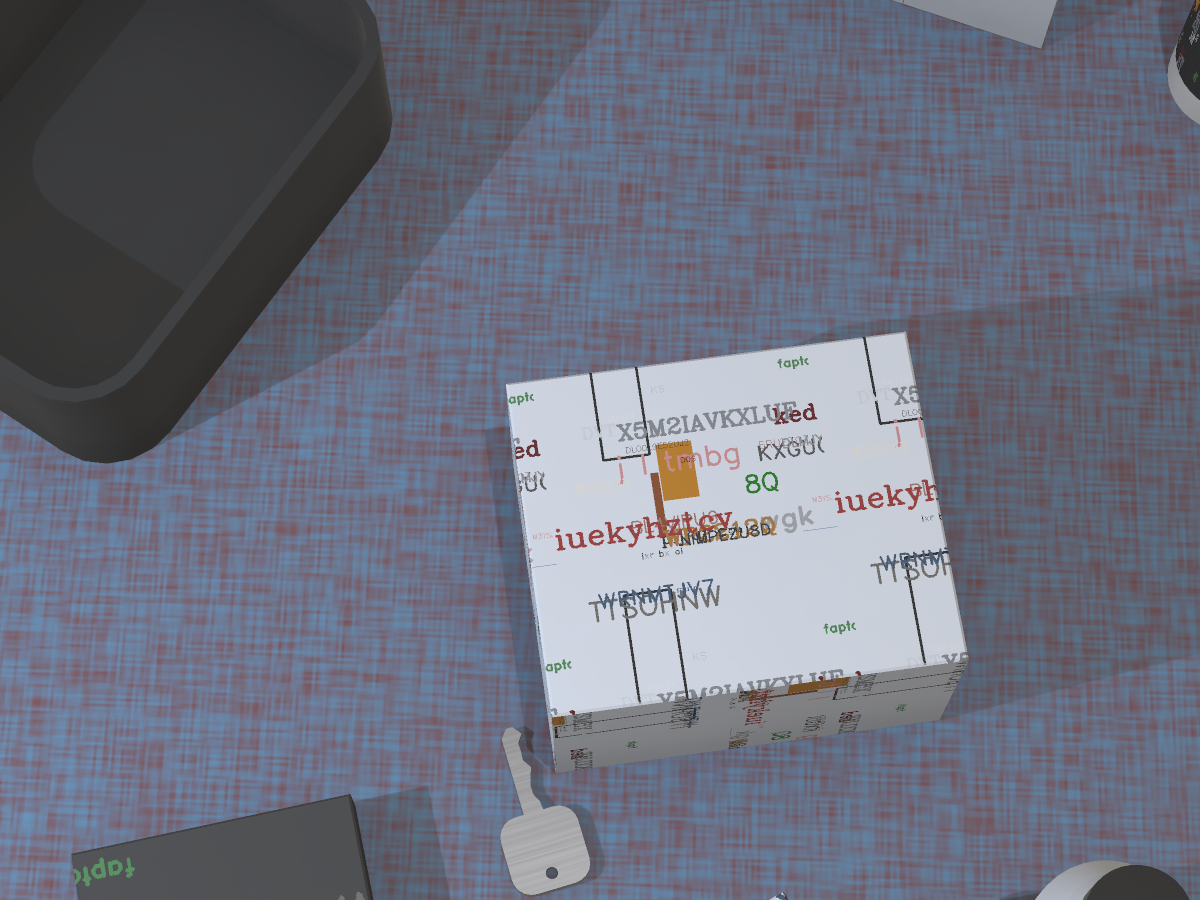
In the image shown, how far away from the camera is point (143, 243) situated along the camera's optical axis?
3.125 ft

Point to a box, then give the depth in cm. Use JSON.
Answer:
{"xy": [734, 551], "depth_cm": 83.6}

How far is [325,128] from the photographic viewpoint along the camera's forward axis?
90.3cm

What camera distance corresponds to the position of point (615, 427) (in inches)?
33.44

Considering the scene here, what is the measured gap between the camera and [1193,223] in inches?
37.73

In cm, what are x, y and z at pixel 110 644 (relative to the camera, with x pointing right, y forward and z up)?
(-16.4, 90.7, -6.5)

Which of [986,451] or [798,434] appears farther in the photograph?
[986,451]

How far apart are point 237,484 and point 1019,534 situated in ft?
0.876

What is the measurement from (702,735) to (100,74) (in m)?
0.328

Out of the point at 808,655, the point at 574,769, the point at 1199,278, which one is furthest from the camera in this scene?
the point at 1199,278

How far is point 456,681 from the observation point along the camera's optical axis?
0.903 metres

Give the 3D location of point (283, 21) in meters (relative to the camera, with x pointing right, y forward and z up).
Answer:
(-0.114, 0.974, 0.154)

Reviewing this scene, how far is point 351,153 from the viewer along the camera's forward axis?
938mm

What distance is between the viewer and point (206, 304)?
2.935ft

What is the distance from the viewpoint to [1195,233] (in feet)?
3.140

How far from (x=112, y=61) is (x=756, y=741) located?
1.110 ft

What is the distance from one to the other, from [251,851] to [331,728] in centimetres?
5.4

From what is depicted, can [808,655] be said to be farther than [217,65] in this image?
No
